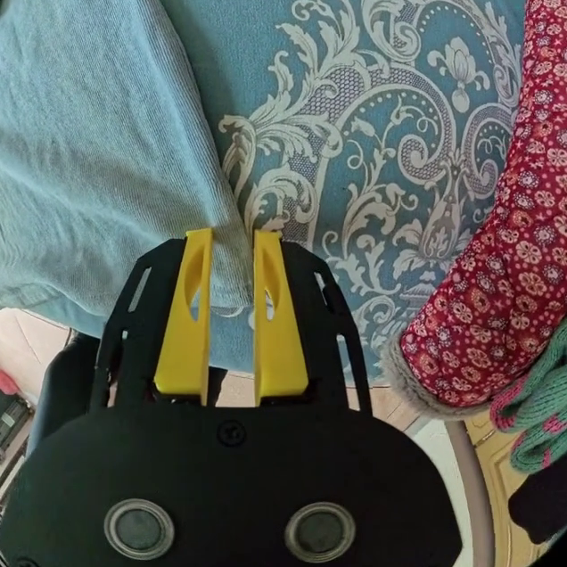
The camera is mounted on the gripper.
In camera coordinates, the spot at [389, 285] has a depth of 276 mm.
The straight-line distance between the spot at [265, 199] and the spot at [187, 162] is 81 mm.
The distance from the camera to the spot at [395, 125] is 190 mm.
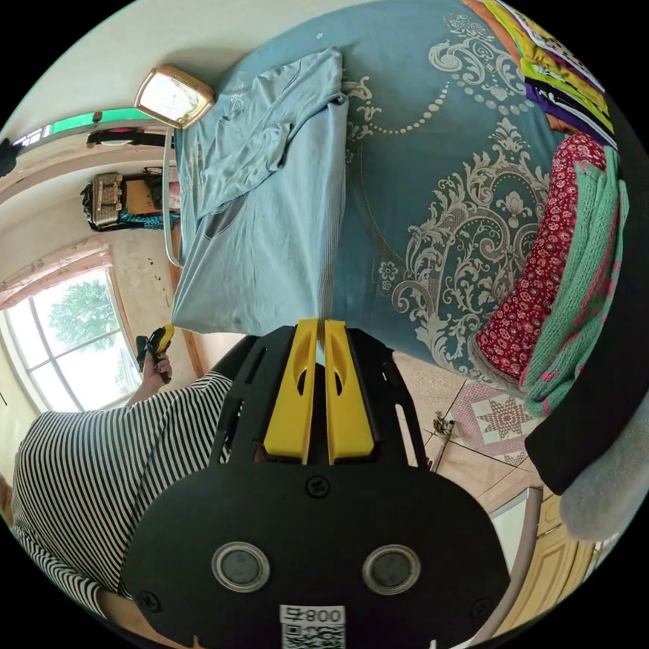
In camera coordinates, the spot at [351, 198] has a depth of 490 mm.
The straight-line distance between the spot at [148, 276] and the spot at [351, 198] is 4220 mm.
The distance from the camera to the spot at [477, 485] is 1201 mm.
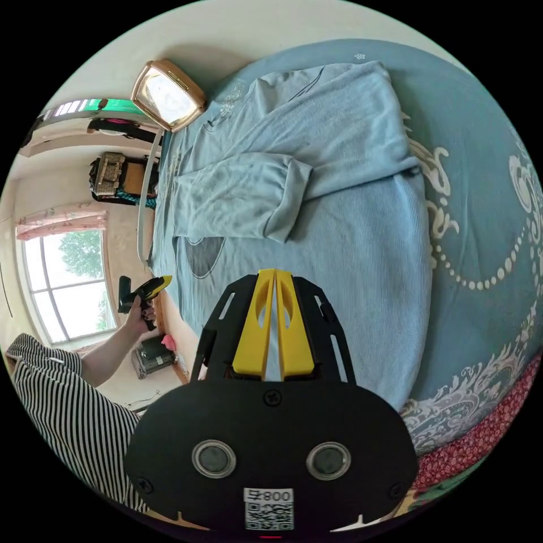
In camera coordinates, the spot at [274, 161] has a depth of 280 mm.
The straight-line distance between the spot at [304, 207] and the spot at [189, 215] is 463 mm.
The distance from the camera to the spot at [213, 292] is 462 mm.
